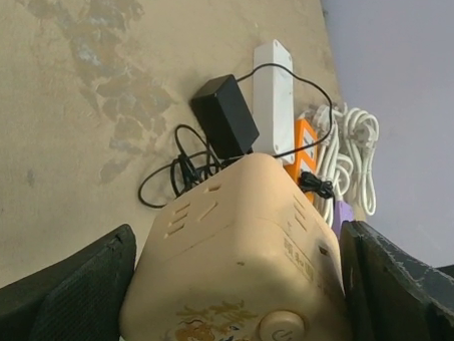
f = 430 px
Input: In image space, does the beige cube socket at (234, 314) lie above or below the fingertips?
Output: below
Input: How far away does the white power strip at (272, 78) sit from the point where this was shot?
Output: around 52.2 cm
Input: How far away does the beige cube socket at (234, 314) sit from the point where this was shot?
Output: around 11.4 cm
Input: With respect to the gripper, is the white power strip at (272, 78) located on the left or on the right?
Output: right
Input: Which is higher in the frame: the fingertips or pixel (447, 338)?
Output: the fingertips
